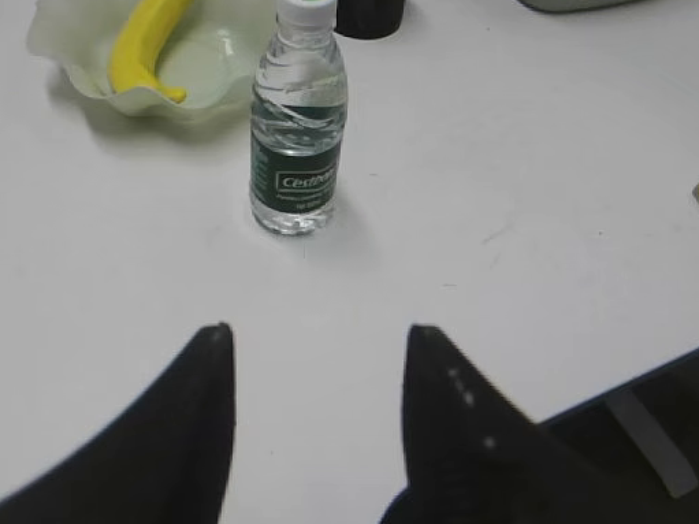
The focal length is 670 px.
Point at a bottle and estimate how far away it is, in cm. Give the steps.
Location: (300, 110)
Edges: (252, 103), (347, 108)
Apparent span = √((347 − 252)² + (108 − 103)²) = 95 px
Physical span ≈ 5.5 cm
Distance = focal length × physical span / apparent span = 670 × 5.5 / 95 = 38.8 cm
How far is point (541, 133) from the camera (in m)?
0.55
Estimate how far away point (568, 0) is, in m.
0.66
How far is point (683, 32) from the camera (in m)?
0.67
